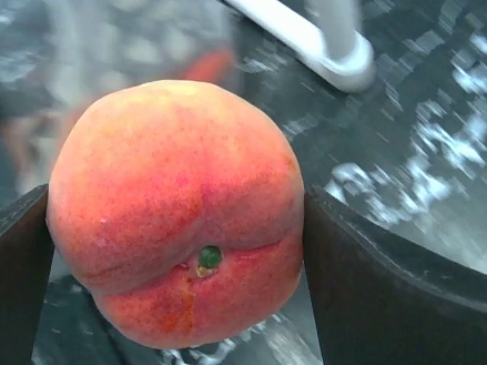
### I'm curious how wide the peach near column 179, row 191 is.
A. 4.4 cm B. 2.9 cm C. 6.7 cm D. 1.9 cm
C.

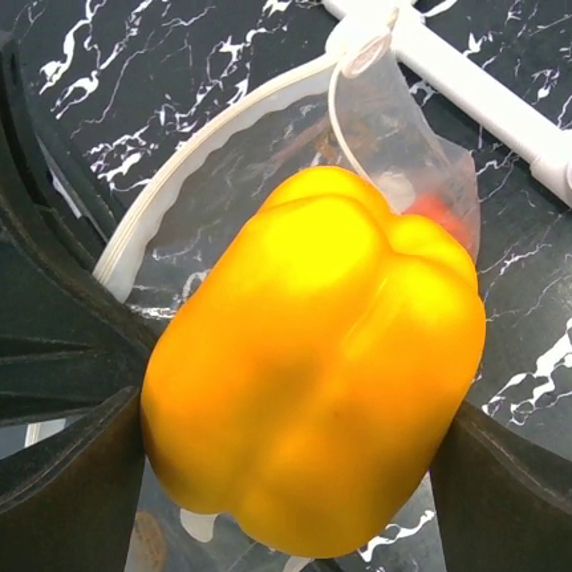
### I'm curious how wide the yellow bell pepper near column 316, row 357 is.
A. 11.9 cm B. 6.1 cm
B.

